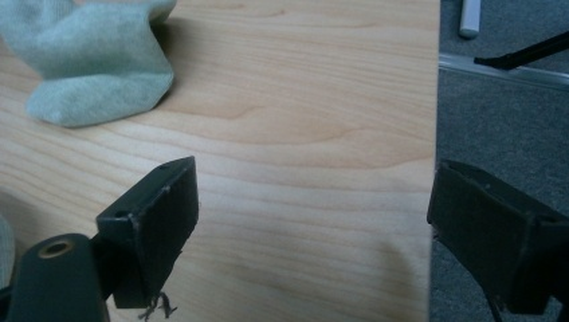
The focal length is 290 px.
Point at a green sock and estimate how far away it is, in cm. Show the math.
Pixel: (101, 61)
Edges: (27, 63), (169, 63)
Size in pixels = 169 - 27 = 142 px
Actual size ≈ 7.2 cm
Distance from the camera = focal length * actual size / size in pixels = 290 * 7.2 / 142 = 14.7 cm
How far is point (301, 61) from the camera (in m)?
0.181
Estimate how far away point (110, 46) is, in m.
0.145
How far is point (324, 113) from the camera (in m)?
0.156
